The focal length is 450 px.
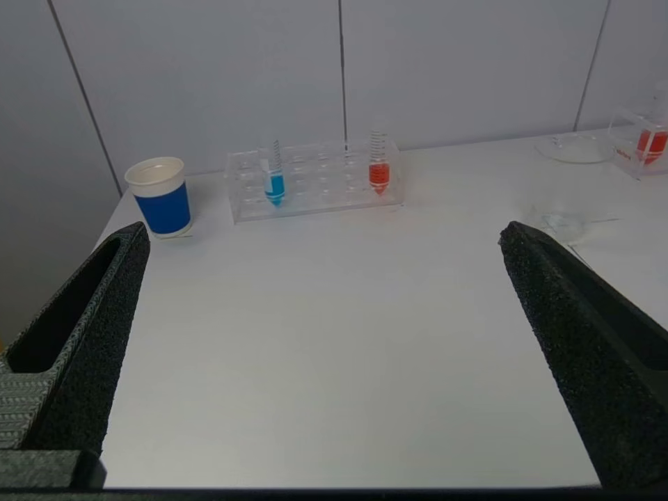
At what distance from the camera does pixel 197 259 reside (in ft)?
1.881

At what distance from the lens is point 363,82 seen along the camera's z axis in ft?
2.325

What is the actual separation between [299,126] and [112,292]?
0.689m

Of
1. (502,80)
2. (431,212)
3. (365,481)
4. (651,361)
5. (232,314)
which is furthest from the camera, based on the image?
(502,80)

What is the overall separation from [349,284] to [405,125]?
14.45 inches

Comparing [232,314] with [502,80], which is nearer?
[232,314]

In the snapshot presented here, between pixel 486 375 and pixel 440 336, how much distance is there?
5.6 cm

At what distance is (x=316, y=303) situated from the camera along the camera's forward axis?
494 millimetres

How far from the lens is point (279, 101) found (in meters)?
0.712

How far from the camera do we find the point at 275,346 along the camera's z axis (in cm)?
44.5

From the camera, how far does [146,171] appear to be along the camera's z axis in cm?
60.0

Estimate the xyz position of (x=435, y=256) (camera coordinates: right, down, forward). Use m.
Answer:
(0.120, 0.007, 0.553)

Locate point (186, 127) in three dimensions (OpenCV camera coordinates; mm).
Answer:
(-246, -204, 722)

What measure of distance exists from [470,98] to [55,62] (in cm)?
65.0

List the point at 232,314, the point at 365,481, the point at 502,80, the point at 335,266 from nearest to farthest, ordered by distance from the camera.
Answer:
the point at 365,481
the point at 232,314
the point at 335,266
the point at 502,80

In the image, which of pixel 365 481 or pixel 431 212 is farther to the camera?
pixel 431 212

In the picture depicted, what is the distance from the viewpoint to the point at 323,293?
50.7 cm

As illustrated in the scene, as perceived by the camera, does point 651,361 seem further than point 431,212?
No

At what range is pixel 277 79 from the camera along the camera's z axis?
0.690 m

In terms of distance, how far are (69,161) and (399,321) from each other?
2.080ft

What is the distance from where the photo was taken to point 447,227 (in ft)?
1.976

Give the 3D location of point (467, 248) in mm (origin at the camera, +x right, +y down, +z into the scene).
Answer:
(161, -3, 563)

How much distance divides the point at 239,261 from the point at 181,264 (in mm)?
77
